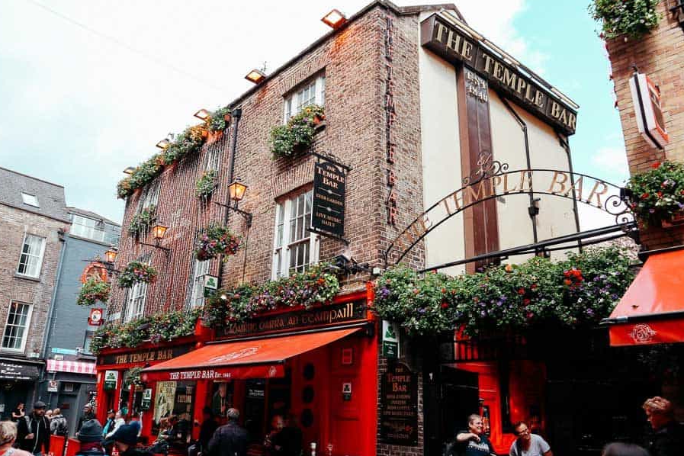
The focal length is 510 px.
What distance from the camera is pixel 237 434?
8.05 m

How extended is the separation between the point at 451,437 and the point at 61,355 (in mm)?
23783

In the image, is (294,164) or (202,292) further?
(202,292)

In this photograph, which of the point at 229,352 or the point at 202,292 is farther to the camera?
the point at 202,292

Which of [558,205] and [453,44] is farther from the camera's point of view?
[558,205]

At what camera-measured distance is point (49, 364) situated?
25008mm

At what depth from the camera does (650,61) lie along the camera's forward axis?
7.16 meters

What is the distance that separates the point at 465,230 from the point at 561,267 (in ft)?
15.3

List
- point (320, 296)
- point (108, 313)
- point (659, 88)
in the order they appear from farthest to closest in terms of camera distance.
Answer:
point (108, 313)
point (320, 296)
point (659, 88)

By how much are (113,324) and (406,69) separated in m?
13.7

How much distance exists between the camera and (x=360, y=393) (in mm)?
9085

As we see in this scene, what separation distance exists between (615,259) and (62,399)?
27.6 m

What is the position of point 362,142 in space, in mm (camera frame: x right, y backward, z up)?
(416, -10353, 1726)

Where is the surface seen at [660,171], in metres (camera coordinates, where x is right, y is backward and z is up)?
(3.85, -6.17, 0.69)

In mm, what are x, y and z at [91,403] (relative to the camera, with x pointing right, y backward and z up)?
(-8833, -18071, -6190)

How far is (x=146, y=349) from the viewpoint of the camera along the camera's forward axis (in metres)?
15.7

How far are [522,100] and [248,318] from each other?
31.1 feet

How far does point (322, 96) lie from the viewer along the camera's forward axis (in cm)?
1213

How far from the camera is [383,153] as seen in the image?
1003 centimetres

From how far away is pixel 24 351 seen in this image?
973 inches

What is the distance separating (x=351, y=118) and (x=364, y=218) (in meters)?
2.37

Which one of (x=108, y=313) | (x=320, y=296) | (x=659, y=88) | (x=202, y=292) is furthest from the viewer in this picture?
(x=108, y=313)

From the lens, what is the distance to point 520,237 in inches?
517
